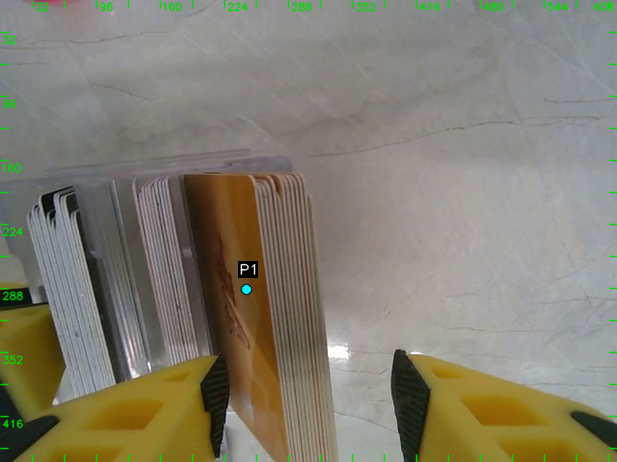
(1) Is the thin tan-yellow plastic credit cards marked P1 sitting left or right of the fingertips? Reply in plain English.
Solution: Left, that's it.
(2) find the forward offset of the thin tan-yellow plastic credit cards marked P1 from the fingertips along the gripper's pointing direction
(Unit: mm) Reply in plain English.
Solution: 13 millimeters ahead.
